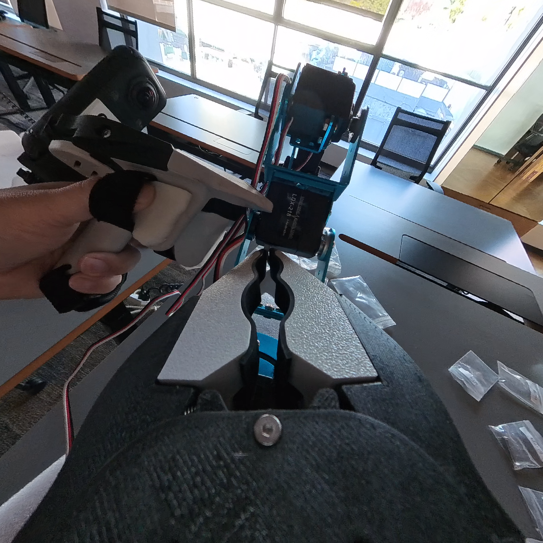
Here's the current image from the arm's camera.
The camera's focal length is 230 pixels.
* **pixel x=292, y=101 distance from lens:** 0.15 m
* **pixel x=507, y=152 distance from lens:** 2.03 m
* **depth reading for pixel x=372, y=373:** 0.07 m
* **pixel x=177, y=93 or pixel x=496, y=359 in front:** pixel x=496, y=359
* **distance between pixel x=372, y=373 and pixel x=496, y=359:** 0.39 m
